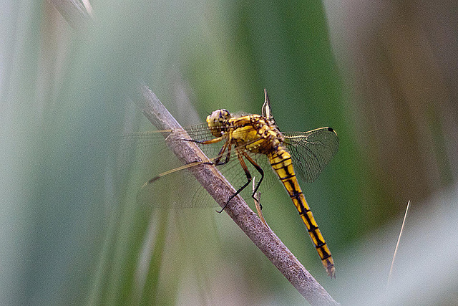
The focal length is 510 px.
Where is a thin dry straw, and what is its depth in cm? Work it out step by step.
Location: (397, 245)
Edges: (386, 290), (409, 200)
Span in pixels = sqrt((409 - 386)^2 + (290 - 200)^2) = 93 px
Real span ≈ 2.0 cm
Depth = focal length * real span / span in pixels = 510 * 2.0 / 93 = 11.0 cm
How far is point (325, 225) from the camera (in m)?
0.128
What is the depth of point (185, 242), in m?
0.139
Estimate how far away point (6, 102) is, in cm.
7.2
